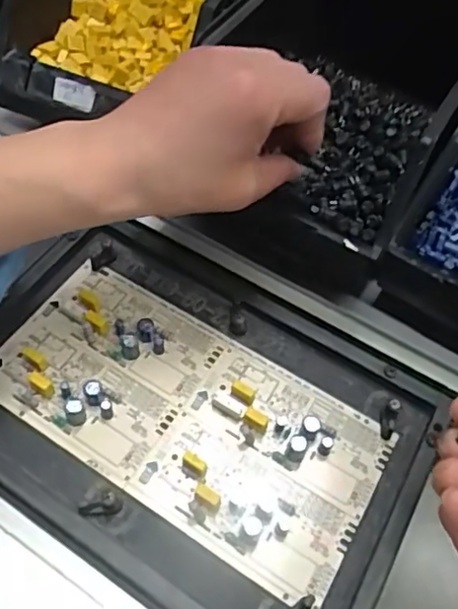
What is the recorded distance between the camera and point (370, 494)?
31.8 cm

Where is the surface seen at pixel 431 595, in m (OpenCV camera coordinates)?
(0.127, 0.182, 0.392)

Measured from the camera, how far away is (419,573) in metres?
0.399

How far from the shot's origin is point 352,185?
0.349m

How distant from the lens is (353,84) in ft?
1.386

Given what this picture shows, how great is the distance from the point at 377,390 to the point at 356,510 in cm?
6.9

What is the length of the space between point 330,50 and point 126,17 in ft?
0.534

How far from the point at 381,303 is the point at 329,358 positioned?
0.051 metres

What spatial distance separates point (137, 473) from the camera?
31.7cm

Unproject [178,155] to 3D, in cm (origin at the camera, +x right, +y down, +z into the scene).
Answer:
(-2.2, -6.5, 25.6)

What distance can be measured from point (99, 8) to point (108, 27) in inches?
0.71

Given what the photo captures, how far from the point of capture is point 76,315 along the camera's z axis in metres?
0.360

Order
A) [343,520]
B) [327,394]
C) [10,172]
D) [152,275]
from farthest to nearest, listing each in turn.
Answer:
[152,275], [327,394], [343,520], [10,172]

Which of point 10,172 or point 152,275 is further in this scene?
point 152,275

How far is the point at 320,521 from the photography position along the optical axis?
309mm

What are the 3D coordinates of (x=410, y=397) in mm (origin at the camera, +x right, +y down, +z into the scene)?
(102, 52, 343)

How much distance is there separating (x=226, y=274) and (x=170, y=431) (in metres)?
0.107

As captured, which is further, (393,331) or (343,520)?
(393,331)

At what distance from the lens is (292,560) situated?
0.299 meters

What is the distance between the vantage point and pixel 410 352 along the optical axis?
359 mm

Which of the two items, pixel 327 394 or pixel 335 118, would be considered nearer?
pixel 327 394

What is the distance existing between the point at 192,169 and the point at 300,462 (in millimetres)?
166

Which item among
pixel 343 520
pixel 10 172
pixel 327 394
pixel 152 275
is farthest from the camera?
pixel 152 275
